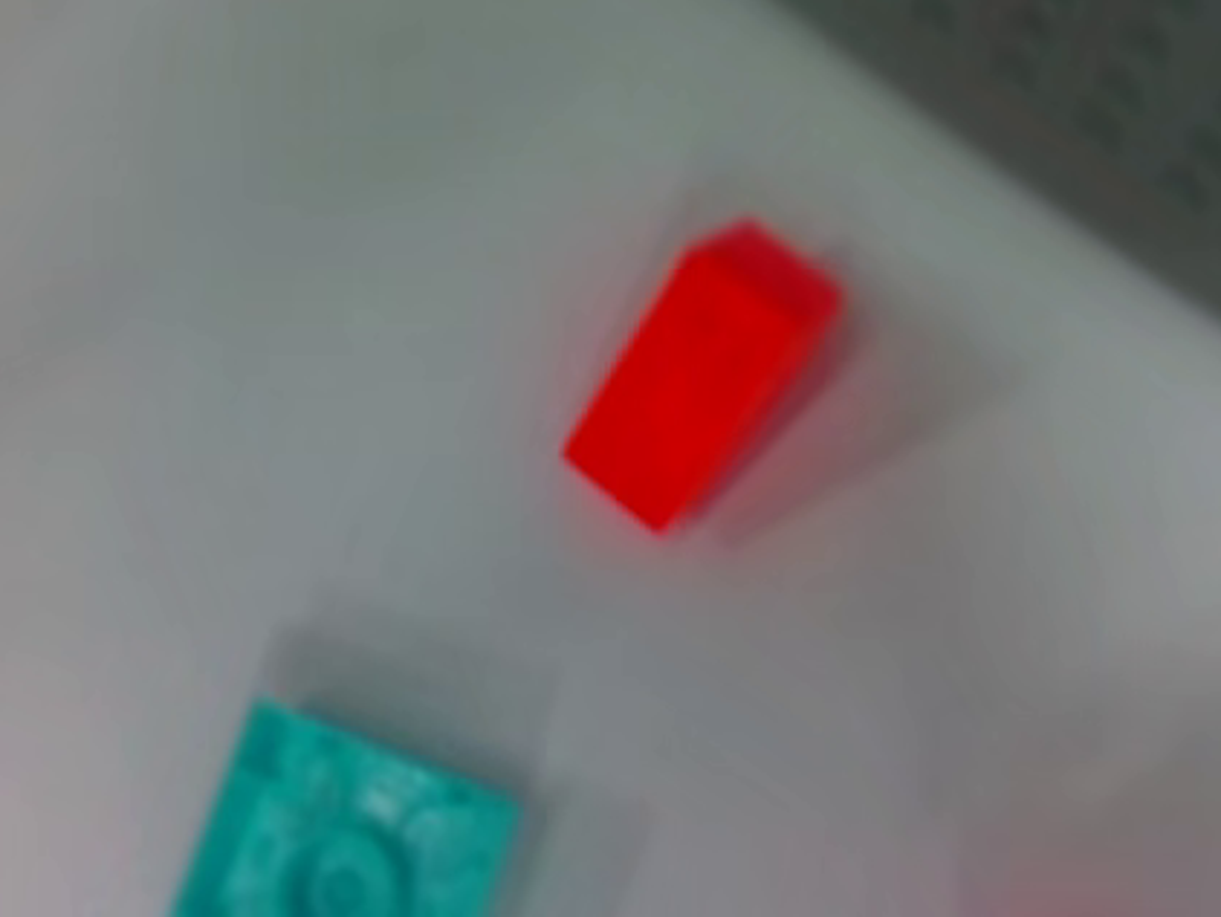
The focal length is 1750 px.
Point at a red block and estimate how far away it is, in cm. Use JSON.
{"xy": [704, 374], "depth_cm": 19.8}
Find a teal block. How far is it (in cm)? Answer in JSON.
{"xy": [345, 834], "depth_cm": 19.5}
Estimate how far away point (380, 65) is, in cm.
22.5
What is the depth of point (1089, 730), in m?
0.202
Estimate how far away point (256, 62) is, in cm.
22.6
